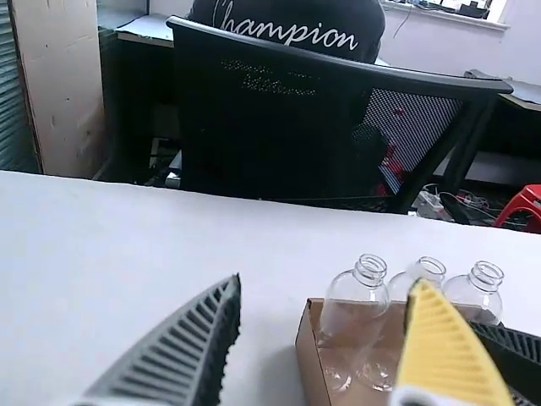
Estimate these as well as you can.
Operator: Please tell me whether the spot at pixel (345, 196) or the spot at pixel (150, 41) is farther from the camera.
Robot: It would be the spot at pixel (150, 41).
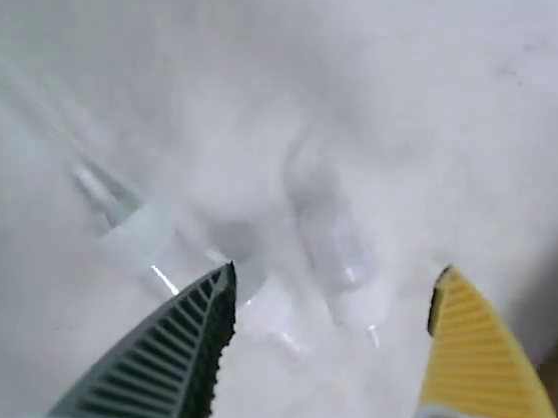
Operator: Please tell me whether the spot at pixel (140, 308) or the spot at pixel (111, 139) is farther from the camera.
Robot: It would be the spot at pixel (140, 308).
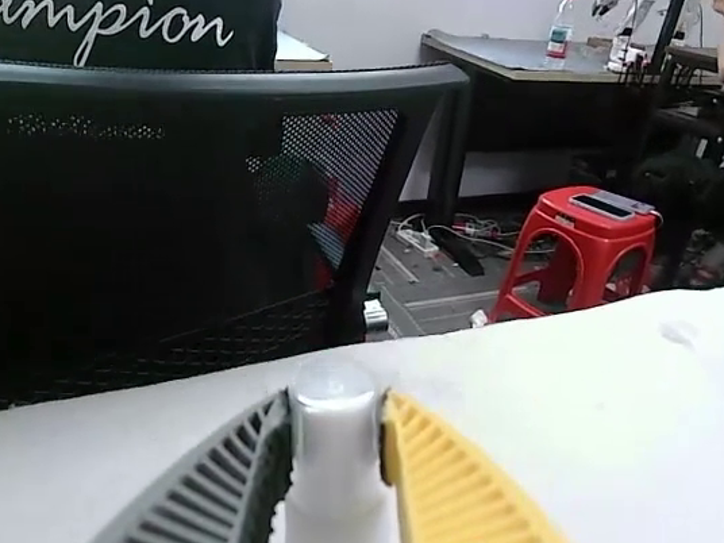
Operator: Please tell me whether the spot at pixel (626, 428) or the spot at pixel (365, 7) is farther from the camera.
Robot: It would be the spot at pixel (365, 7).
